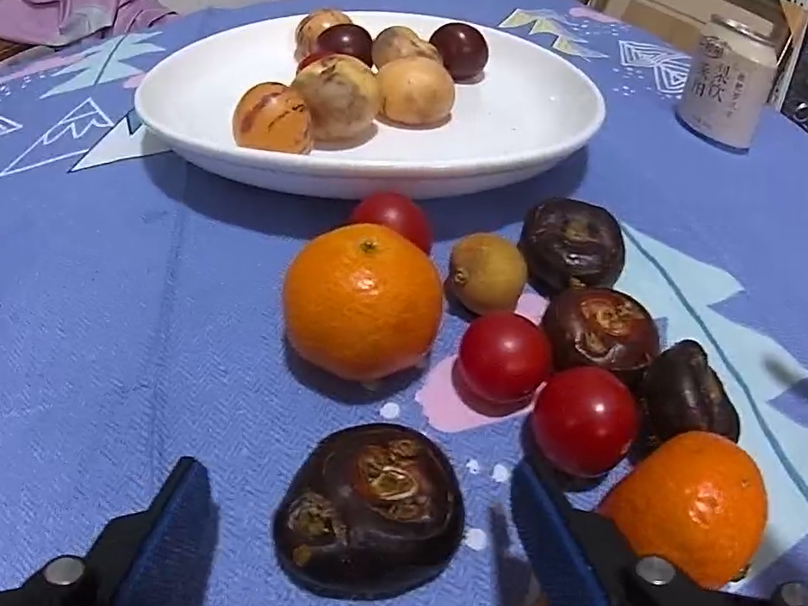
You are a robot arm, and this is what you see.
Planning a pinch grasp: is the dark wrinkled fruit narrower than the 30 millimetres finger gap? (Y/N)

N.

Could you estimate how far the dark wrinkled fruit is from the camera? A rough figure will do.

Approx. 110 millimetres.

